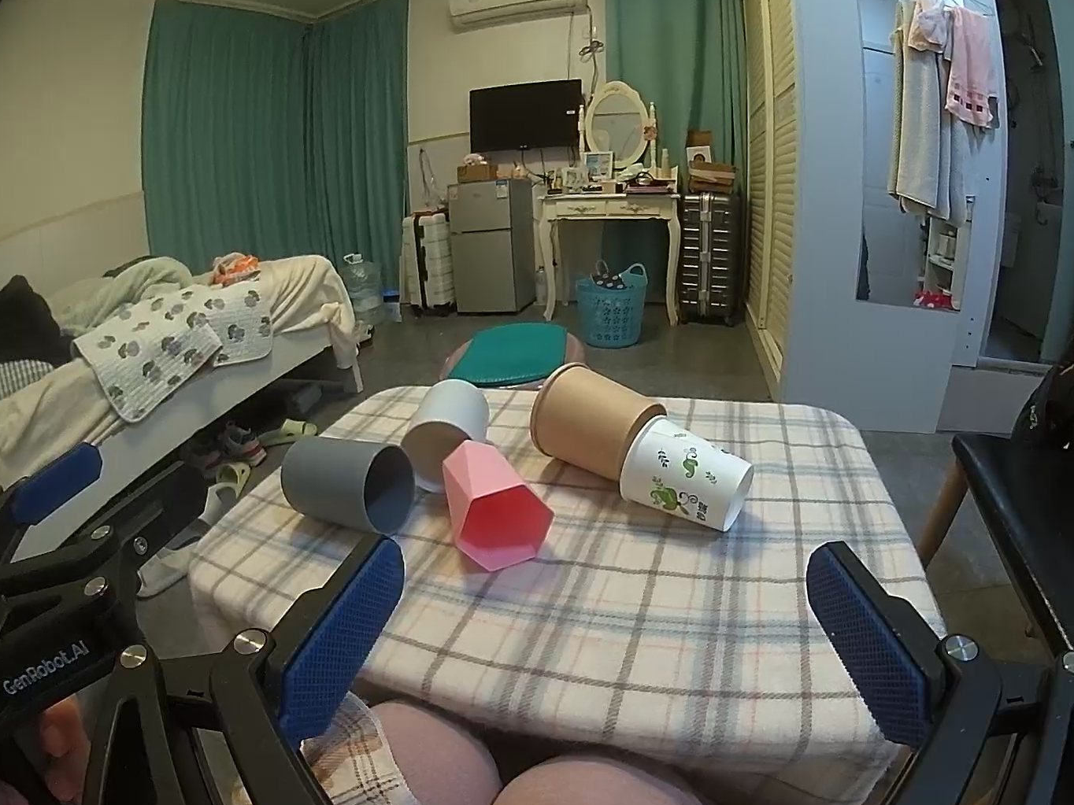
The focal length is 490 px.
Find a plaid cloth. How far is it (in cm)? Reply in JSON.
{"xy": [657, 636], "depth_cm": 26.4}
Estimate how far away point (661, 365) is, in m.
2.098
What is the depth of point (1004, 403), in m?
1.372
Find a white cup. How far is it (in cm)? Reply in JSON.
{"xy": [675, 473], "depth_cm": 33.8}
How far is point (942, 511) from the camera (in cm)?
59.4
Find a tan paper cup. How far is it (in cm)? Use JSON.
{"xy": [588, 419], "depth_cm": 39.0}
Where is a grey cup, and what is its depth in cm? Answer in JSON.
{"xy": [352, 483], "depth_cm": 31.7}
